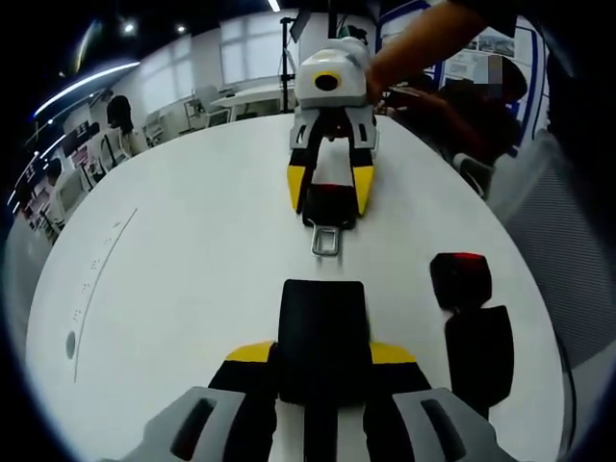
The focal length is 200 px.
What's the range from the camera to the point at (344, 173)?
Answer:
About 26.8 centimetres.
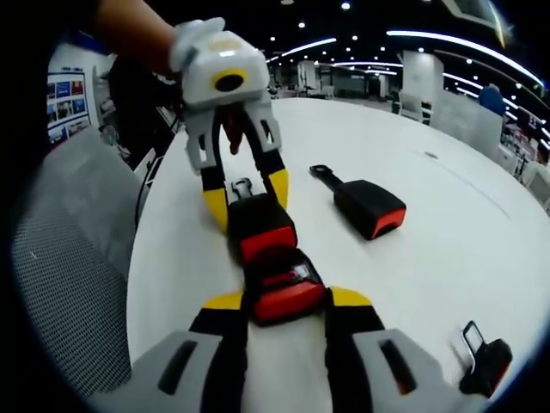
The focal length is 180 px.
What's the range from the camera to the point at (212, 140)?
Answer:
About 15.8 centimetres.
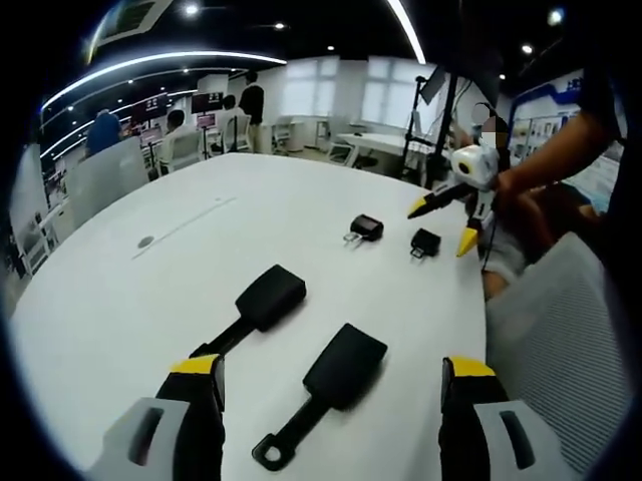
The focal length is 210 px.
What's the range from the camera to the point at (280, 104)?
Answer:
About 369.9 centimetres.
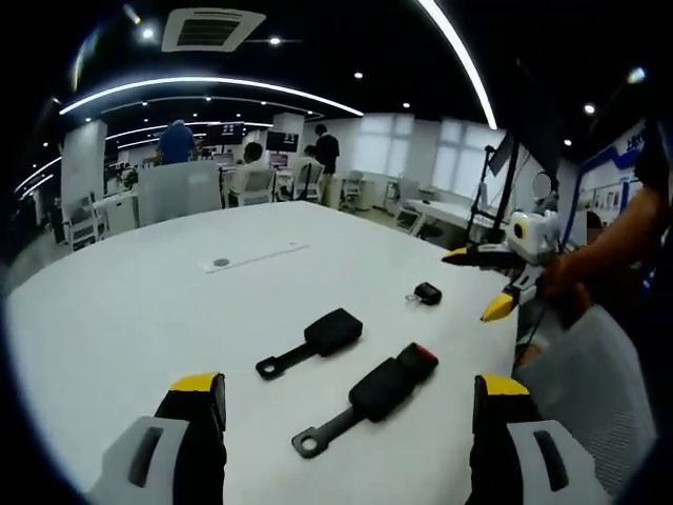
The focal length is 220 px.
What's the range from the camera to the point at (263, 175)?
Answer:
About 223.8 centimetres.
